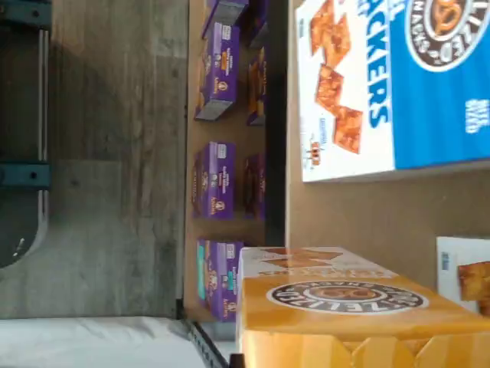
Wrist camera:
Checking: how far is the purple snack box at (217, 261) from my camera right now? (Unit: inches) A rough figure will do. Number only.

32

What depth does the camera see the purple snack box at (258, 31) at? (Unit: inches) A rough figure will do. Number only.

38

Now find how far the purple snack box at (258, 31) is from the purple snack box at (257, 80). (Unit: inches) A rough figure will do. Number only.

4

